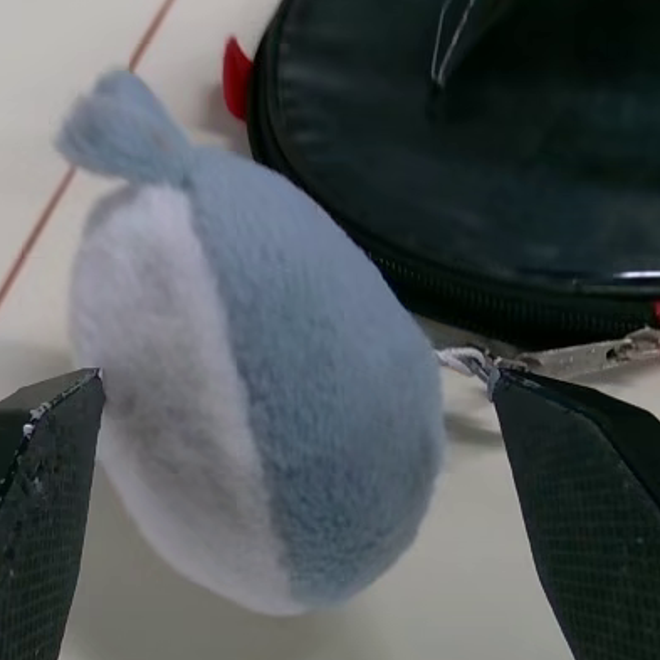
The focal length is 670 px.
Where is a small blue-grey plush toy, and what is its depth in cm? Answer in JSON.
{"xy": [272, 435], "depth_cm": 8.8}
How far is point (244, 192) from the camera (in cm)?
9.4
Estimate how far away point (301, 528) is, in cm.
9.3
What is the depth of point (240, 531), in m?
0.095
